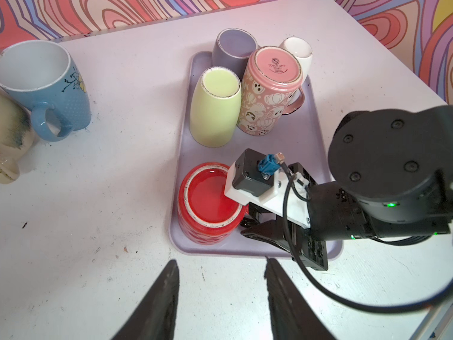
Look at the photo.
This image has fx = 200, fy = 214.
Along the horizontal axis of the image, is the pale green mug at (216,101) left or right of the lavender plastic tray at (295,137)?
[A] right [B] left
[B]
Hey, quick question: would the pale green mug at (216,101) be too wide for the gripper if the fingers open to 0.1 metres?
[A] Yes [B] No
[B]
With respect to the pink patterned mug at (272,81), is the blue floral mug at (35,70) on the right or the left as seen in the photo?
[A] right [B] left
[B]
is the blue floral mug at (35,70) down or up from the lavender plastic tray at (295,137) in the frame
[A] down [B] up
[B]
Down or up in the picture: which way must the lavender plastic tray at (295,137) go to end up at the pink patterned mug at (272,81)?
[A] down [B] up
[B]
